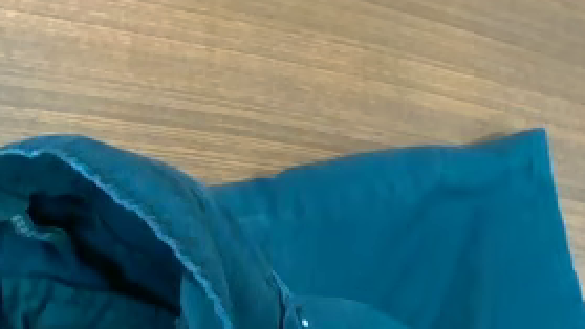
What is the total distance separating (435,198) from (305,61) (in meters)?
0.13

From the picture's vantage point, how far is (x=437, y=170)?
0.46 meters

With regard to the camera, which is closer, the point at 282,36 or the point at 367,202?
the point at 367,202

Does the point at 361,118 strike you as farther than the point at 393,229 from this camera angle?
Yes

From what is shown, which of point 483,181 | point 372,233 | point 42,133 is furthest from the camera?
point 483,181

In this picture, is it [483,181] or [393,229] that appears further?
[483,181]

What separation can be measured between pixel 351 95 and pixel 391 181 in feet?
0.24

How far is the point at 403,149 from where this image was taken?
0.47 m

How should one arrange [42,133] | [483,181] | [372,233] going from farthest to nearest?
[483,181] > [372,233] > [42,133]

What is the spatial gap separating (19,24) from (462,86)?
0.32 m

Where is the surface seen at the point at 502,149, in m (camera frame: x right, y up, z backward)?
(0.150, 0.010, -0.496)

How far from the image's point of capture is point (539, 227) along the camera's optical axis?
1.583ft

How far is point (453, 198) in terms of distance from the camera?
467mm

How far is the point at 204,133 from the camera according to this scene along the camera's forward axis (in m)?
0.43

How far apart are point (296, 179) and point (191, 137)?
71 mm

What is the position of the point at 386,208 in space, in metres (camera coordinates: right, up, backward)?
(0.061, -0.029, -0.444)

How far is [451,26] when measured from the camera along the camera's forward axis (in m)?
0.55

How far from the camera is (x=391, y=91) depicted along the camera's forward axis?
50.2 cm

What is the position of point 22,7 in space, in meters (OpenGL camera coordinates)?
(-0.170, 0.098, -0.428)

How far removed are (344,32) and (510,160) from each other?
152 mm

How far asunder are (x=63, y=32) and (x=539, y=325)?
14.43 inches

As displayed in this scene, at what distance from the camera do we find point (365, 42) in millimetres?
514

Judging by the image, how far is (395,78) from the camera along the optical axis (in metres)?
0.51
